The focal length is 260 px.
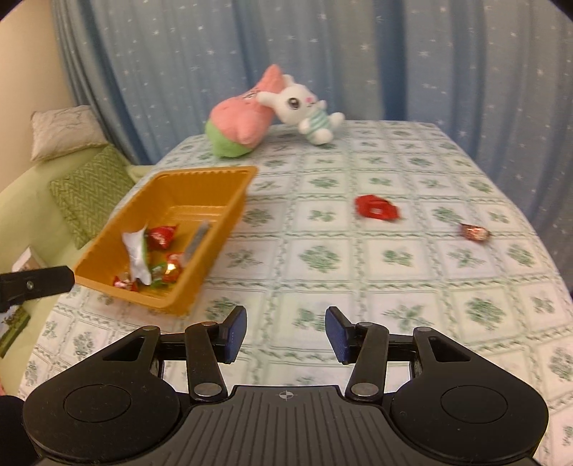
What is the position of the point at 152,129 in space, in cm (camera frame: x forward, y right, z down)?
(113.5, -67.0, -59.5)

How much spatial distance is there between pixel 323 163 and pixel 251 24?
2.168ft

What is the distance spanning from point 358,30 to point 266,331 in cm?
73.6

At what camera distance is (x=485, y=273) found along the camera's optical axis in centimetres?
27.0

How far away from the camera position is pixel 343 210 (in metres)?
0.39

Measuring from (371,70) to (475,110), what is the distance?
0.37m

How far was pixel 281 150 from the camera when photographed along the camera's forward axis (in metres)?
0.59

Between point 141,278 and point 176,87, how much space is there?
0.95 metres

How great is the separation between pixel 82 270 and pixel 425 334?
405 mm

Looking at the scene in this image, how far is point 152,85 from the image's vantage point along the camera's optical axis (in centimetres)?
94.2

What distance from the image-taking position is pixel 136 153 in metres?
1.24

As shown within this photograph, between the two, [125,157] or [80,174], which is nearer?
[80,174]

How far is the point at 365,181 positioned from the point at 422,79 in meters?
0.49

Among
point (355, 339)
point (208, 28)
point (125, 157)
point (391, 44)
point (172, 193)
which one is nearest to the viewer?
point (355, 339)

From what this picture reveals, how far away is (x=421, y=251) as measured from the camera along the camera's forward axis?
1.035 feet

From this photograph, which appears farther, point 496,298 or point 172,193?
point 172,193

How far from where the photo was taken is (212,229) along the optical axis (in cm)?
30.3

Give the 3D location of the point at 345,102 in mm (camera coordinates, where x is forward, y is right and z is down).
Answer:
(715, 180, -442)

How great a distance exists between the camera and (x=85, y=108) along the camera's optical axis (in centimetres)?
101.5

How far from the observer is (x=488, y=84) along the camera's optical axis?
0.51 meters

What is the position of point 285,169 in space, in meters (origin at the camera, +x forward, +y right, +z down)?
(0.506, 0.000, -0.152)

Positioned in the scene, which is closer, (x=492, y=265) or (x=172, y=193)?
(x=492, y=265)

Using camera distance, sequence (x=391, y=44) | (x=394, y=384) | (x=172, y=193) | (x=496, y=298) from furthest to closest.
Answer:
(x=391, y=44) > (x=172, y=193) > (x=496, y=298) > (x=394, y=384)
